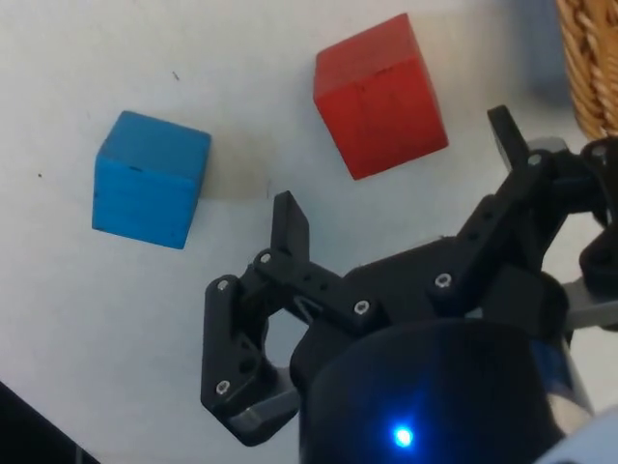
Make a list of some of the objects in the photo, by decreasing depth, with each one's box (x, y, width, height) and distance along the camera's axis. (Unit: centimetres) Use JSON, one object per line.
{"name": "blue cube", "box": [93, 111, 118, 137], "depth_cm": 29.2}
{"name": "red cube", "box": [314, 14, 134, 166], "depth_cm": 25.6}
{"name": "brown wicker basket", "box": [556, 0, 62, 139], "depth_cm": 21.9}

